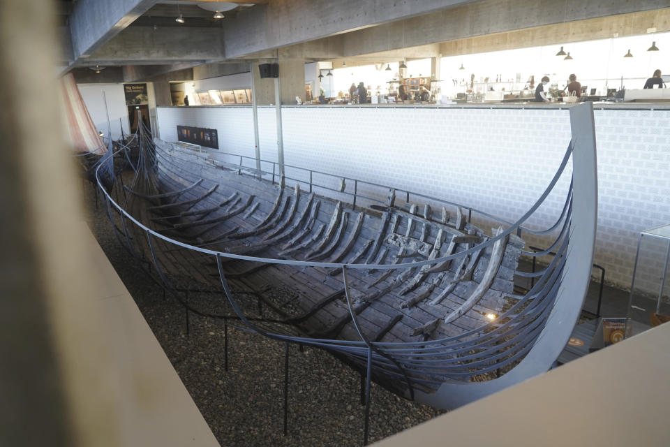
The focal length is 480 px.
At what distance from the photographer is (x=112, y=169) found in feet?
37.9

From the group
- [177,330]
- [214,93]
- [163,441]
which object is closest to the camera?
[163,441]

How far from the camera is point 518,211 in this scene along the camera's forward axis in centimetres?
682

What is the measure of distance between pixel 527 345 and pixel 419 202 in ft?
18.2

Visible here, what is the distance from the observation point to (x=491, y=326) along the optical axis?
347 cm

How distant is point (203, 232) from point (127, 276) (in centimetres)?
129

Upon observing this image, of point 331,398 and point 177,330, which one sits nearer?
point 331,398

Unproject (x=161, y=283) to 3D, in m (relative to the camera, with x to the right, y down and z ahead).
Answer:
(-2.13, 0.73, 5.83)

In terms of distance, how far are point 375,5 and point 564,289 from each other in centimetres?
576

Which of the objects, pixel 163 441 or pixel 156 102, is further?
pixel 156 102

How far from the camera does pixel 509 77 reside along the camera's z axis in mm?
14203

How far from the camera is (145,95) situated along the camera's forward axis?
2492 cm

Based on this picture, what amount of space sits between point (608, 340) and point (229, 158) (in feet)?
45.4

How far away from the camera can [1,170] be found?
0.29m

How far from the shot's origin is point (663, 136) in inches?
205

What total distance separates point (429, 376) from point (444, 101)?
666 centimetres

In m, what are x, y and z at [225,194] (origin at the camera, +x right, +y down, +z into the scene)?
(-1.95, -0.51, 8.44)

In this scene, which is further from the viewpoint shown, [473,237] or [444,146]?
[444,146]

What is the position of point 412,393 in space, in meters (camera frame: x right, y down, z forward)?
(0.61, 1.33, 3.71)

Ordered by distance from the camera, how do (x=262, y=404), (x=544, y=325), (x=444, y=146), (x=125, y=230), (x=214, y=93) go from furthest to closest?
1. (x=214, y=93)
2. (x=444, y=146)
3. (x=125, y=230)
4. (x=262, y=404)
5. (x=544, y=325)

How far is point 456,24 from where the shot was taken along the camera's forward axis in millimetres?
10750

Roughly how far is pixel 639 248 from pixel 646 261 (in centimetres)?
30

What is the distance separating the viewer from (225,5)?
825 centimetres
